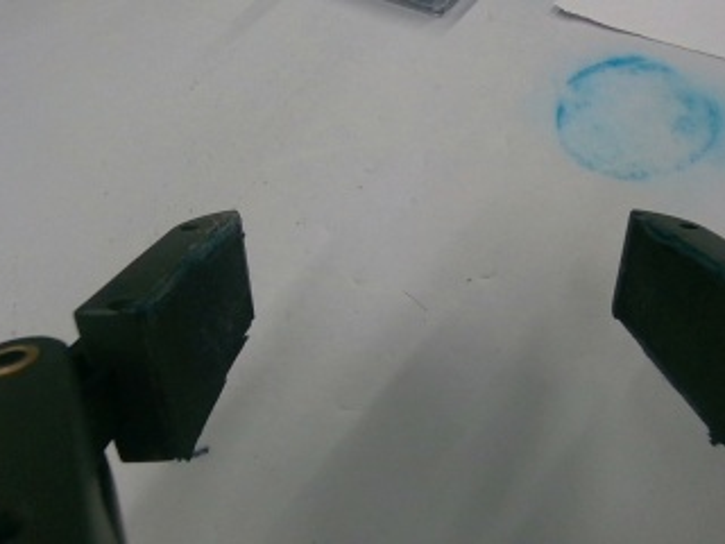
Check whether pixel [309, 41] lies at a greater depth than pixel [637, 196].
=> Yep
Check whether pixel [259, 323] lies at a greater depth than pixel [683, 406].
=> Yep
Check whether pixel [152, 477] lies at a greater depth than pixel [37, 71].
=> Nope
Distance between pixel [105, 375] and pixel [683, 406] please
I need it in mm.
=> 112 millimeters
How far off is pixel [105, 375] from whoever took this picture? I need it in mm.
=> 72 millimeters
